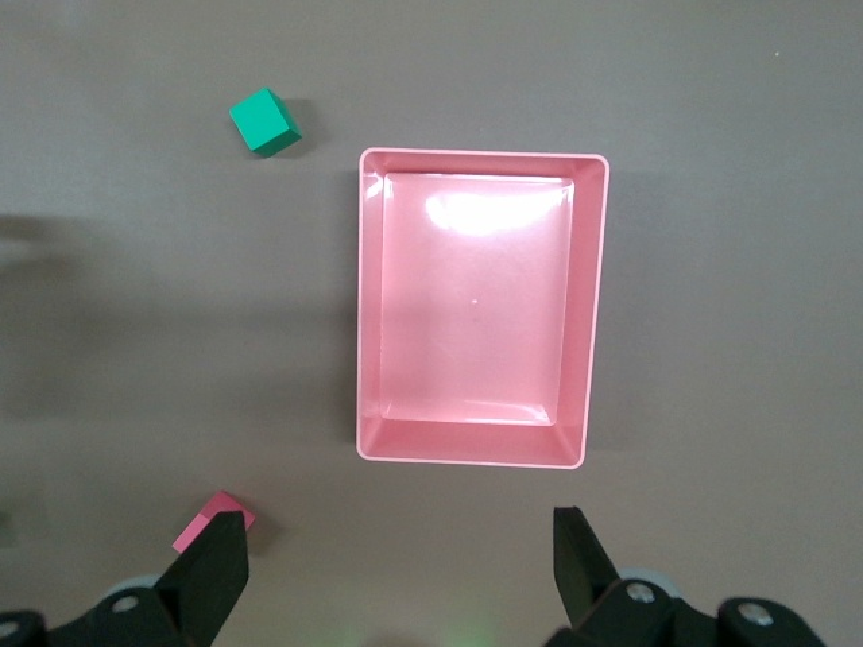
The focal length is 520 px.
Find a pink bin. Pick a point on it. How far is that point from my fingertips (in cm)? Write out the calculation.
Where the fingertips would meet: pixel (400, 515), depth ~ 16.4 cm
Pink bin: pixel (472, 457), depth ~ 56.8 cm
Ahead = object depth - fingertip depth = 56.8 - 16.4 = 40.4 cm
Right of the fingertips ~ 5.2 cm
Down from the fingertips ~ 8.4 cm
Total distance = sqrt(ahead**2 + right**2 + down**2) = sqrt(40.4**2 + 5.2**2 + 8.4**2) = 41.6 cm
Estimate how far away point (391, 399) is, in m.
0.650
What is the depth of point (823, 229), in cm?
58.8
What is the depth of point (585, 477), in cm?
65.4
